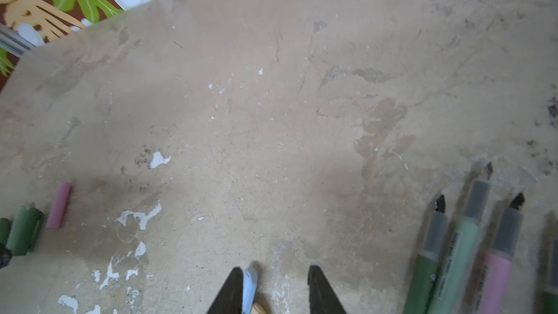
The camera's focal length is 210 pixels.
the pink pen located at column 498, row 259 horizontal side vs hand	right
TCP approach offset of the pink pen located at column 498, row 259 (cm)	2.8
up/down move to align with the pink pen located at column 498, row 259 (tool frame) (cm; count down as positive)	2.4
